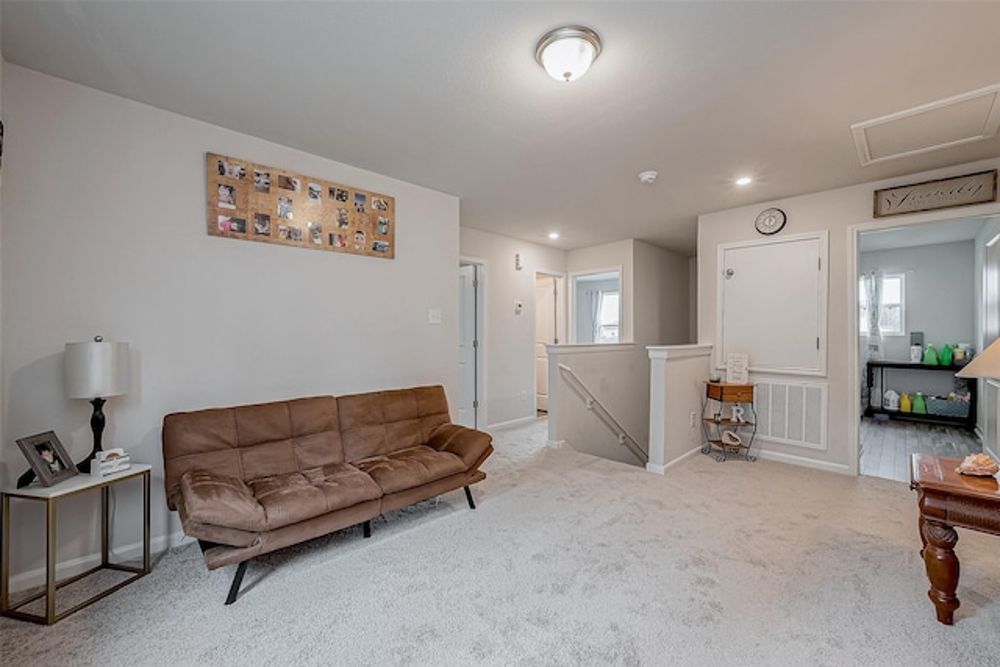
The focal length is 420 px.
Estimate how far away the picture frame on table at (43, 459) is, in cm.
185.2
